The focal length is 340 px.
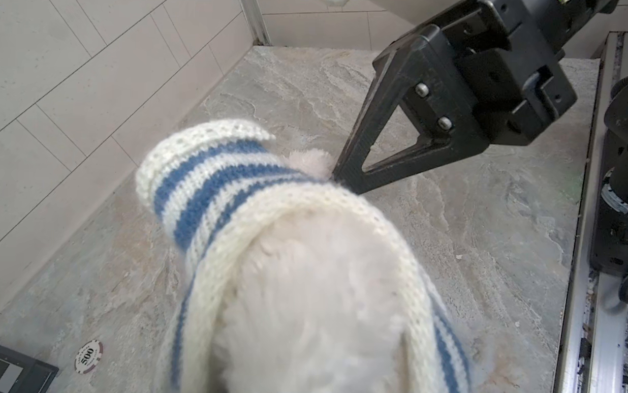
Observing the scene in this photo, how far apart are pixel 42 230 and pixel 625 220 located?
847 mm

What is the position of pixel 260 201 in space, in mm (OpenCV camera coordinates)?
(-14, 1, 87)

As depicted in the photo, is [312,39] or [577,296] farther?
[312,39]

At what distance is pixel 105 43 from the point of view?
60.1 centimetres

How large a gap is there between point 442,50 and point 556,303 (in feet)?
1.036

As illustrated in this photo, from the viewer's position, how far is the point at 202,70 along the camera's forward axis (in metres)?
0.795

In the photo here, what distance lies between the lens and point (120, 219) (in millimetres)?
604

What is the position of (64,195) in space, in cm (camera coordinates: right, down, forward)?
(-46.8, -0.3, 60.6)

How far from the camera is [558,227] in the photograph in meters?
0.412

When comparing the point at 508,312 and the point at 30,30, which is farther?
the point at 30,30

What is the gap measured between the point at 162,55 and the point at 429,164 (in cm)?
69.5

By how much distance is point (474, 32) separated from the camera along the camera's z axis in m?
0.157

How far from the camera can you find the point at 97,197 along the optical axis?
2.150ft

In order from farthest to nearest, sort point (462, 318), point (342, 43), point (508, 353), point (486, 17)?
point (342, 43) > point (462, 318) > point (508, 353) > point (486, 17)

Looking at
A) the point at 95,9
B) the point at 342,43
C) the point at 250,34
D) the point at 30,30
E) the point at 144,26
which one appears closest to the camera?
the point at 30,30

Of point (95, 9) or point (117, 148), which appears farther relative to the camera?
point (117, 148)

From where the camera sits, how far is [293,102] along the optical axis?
0.681 metres

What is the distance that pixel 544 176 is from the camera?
0.454 m

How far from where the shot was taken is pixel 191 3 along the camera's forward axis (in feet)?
2.385

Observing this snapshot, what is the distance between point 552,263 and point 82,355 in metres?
0.595

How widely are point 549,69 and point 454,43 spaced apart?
0.042 m

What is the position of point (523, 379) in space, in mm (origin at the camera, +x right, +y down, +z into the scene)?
(193, 157, 338)

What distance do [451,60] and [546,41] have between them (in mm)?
43
